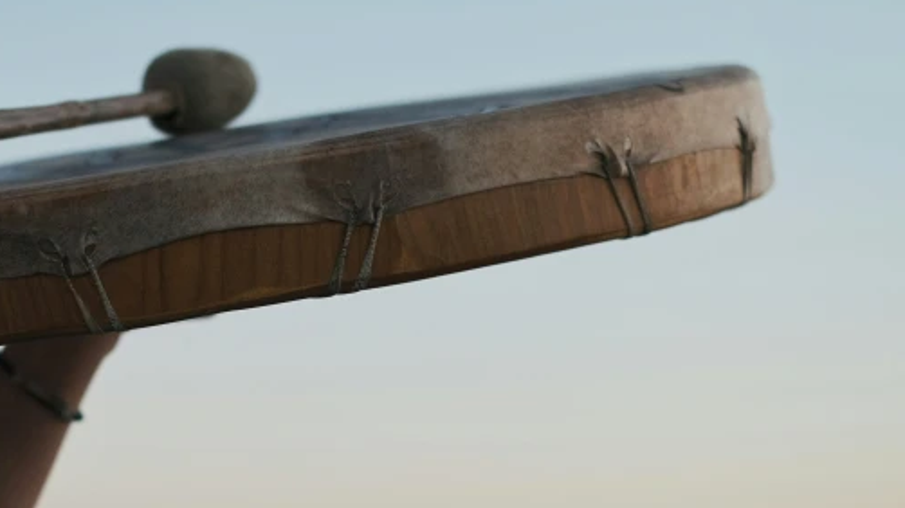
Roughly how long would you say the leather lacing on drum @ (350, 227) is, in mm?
around 39 mm

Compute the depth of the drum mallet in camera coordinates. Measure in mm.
around 1156 mm

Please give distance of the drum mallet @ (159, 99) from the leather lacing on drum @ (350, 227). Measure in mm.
around 307 mm

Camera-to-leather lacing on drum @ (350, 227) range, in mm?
around 861 mm

